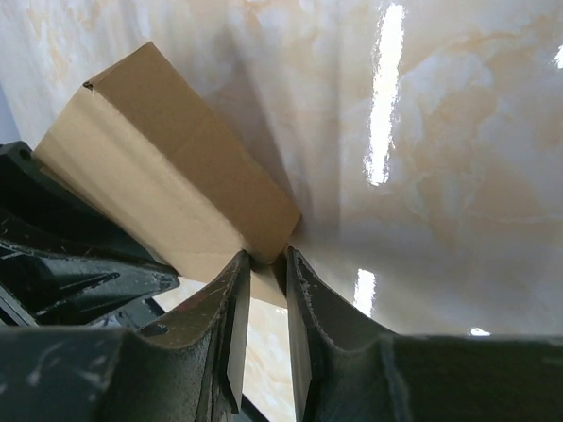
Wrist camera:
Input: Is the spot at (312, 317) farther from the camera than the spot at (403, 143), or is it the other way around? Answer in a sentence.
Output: The farther one is the spot at (403, 143).
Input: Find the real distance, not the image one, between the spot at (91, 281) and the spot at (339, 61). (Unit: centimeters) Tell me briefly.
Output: Looks like 18.3 centimeters.
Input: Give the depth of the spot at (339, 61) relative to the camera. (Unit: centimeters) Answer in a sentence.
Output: It's roughly 11.1 centimeters from the lens.
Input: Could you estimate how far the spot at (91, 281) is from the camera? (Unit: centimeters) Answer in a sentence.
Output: The spot at (91, 281) sits about 21.1 centimeters away.
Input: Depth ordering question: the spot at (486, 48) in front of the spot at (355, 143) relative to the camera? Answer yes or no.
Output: yes
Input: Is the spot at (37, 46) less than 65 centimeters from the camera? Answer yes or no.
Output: yes
